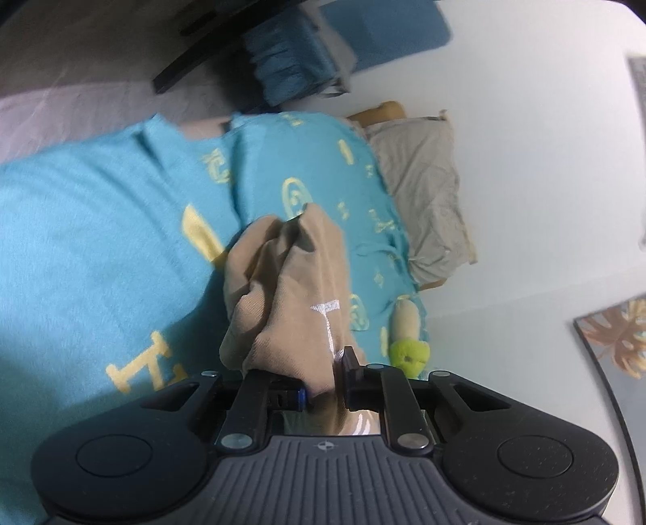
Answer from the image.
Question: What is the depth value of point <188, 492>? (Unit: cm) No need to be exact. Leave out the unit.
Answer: 4

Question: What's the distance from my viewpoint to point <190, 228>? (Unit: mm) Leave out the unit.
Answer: 196

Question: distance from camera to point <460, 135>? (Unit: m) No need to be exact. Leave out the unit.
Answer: 1.09

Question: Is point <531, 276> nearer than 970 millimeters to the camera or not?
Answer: No.

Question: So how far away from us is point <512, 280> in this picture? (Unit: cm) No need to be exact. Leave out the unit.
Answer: 136

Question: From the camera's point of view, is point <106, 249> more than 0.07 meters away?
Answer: Yes.

